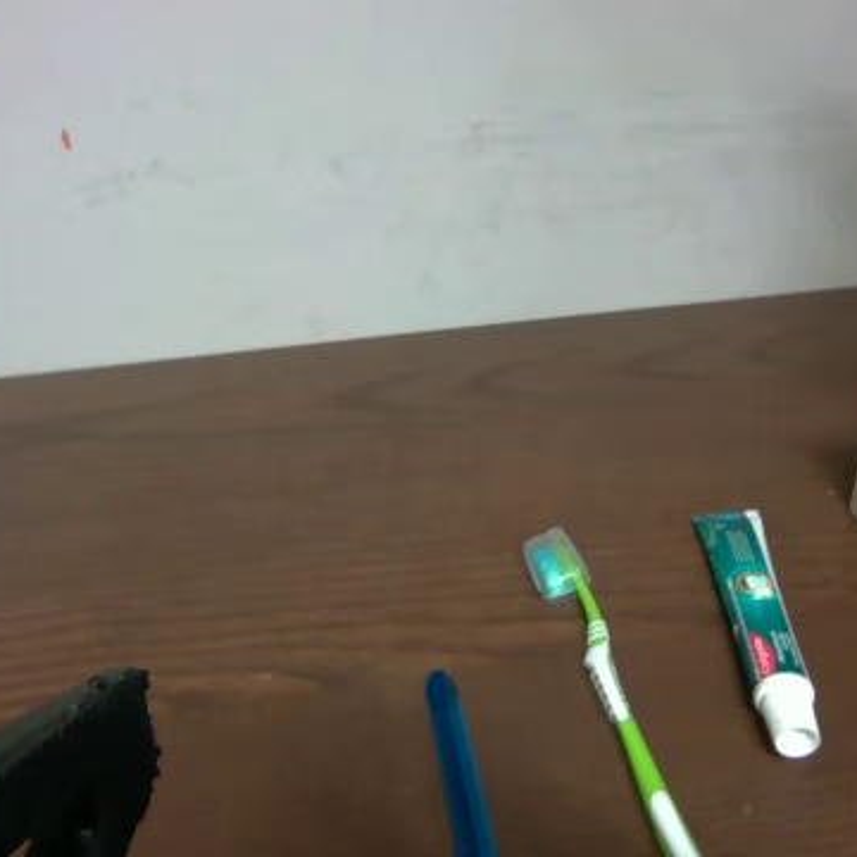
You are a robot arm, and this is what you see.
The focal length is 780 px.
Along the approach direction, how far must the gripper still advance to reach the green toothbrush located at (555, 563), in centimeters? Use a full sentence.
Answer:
The approach-axis offset between the TCP and the green toothbrush located at (555, 563) is 22.8 cm.
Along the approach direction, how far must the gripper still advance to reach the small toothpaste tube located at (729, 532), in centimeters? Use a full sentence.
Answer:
The approach-axis offset between the TCP and the small toothpaste tube located at (729, 532) is 23.8 cm.
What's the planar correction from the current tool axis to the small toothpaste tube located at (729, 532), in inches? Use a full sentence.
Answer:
In the end effector's frame, pointing the fingers straight at the small toothpaste tube located at (729, 532) calls for a shift of 4.2 in to the right and 5.2 in down.
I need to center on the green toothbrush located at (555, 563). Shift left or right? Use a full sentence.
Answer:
Measured against the claw, the green toothbrush located at (555, 563) lies right.
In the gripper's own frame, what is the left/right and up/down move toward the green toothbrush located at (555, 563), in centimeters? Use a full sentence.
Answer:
The sideways and vertical offset from the gripper's axis to the green toothbrush located at (555, 563) is 2.3 cm to the right and 14.3 cm down.
